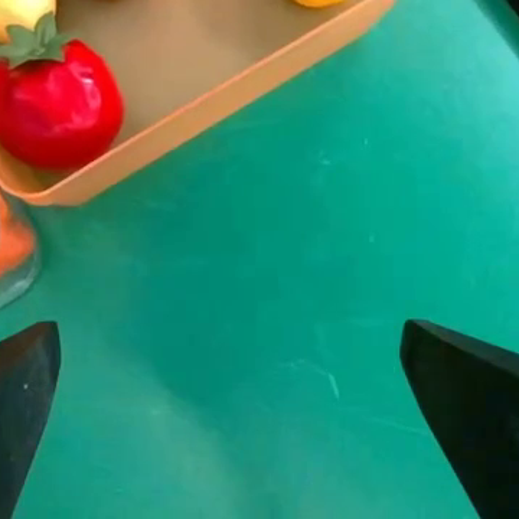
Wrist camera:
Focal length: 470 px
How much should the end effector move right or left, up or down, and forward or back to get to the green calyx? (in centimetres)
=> 9.0 centimetres left; 7.5 centimetres up; 15.8 centimetres forward.
